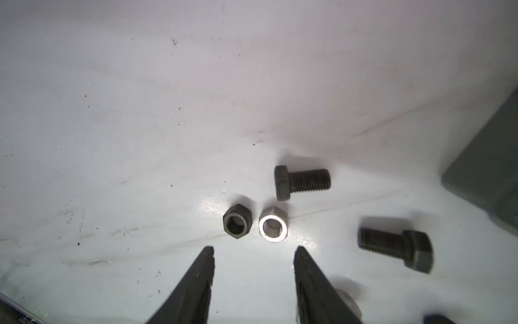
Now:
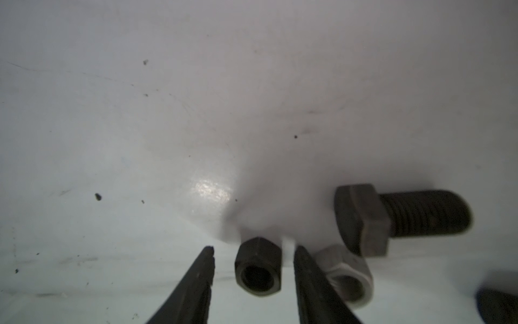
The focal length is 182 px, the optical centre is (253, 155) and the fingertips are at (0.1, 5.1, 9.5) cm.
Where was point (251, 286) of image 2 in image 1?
[232, 231]
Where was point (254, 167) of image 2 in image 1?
[234, 161]
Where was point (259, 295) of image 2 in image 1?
[236, 237]
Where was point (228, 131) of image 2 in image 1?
[220, 143]
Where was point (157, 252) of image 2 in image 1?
[177, 220]
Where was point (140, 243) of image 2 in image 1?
[167, 214]
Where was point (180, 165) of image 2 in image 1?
[195, 162]
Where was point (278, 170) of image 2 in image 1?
[246, 162]
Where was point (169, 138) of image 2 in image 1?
[189, 147]
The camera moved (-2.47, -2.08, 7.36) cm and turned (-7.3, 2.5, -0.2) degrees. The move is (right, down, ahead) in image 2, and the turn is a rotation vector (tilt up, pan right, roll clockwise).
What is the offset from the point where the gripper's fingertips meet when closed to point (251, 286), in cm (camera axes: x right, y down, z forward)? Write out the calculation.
Match in image 1: (232, 231)
Lens distortion: small
Without the rotation = (232, 231) rotated by (7.3, -2.5, 0.2) degrees = (225, 205)
Shift in y = 205 − 286 = -81 px
Pixels from centre = 205 − 155 = 50 px
Depth = (focal length × move down − pixels from centre × move ahead) ÷ shift = (182 × (-2.08) − 50 × 7.36) ÷ (-81) = (-378.56 − 368) ÷ (-81) = -746.56 ÷ (-81) = 9.2 cm
Right of the camera ≈ -0.1 cm
Down from the camera ≈ 6.2 cm
From the fingertips = (right, down, depth) − fingertips = (-0.1, 6.2, 9.2) − (0.1, 5.1, 9.5) = (-0.2, 1.1, -0.3) cm
Between the fingers? yes
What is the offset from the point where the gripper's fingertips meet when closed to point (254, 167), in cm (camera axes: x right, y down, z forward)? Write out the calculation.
Match in image 1: (234, 161)
Lens distortion: small
Without the rotation = (234, 161) rotated by (7.3, -2.5, 0.2) degrees = (226, 138)
Shift in y = 138 − 167 = -29 px
Pixels from centre = 138 − 155 = -17 px
Depth = (focal length × move down − pixels from centre × move ahead) ÷ shift = (182 × (-2.08) − (-17) × 7.36) ÷ (-29) = (-378.56 − (-125.12)) ÷ (-29) = -253.44 ÷ (-29) = 8.7 cm
Right of the camera = (x − centre x) × depth ÷ focal length = (254 − 253) × 8.7 ÷ 182 = 0.0 cm
Down from the camera = (y − centre y) × depth ÷ focal length = (167 − 155) × 8.7 ÷ 182 = 0.6 cm
From the fingertips = (right, down, depth) − fingertips = (0.0, 0.6, 8.7) − (0.1, 5.1, 9.5) = (-0.1, -4.5, -0.8) cm
Between the fingers? no
